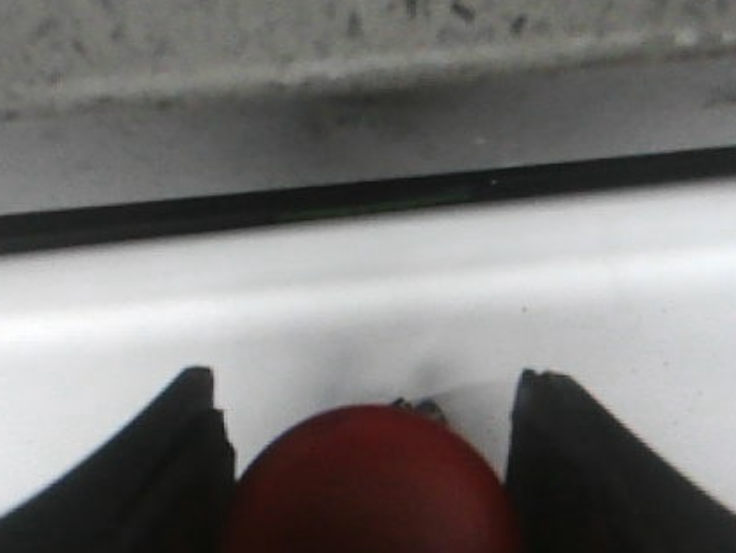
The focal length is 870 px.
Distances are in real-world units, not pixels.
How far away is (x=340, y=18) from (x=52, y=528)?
60 millimetres

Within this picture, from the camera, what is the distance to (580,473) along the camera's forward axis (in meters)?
0.096

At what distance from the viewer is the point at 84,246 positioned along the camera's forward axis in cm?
19.1

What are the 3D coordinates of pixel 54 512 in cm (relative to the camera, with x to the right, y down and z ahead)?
(-2.9, 2.2, 8.3)

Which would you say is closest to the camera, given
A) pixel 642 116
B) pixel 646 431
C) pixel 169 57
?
pixel 169 57

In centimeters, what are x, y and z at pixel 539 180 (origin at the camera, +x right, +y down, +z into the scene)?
(3.8, -2.1, 19.3)

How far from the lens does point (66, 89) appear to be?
0.096 m

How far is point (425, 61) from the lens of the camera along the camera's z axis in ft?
0.317

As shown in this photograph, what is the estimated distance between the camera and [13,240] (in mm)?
191

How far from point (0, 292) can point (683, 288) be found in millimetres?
147

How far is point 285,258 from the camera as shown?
19.0 centimetres

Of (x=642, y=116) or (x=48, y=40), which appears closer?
(x=48, y=40)

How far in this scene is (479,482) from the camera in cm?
11.1

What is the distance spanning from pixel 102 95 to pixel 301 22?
0.077ft

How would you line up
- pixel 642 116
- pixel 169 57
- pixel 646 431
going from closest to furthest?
pixel 169 57, pixel 642 116, pixel 646 431

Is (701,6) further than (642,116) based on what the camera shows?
No

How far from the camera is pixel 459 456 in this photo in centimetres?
11.2

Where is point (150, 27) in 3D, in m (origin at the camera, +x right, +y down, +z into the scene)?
(-0.024, -0.028, 0.097)

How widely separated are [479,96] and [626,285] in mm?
97

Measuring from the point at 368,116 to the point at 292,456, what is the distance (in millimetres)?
44

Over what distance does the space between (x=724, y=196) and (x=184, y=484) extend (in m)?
0.142

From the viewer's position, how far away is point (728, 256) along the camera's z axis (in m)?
0.190

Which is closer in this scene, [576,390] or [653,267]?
[576,390]
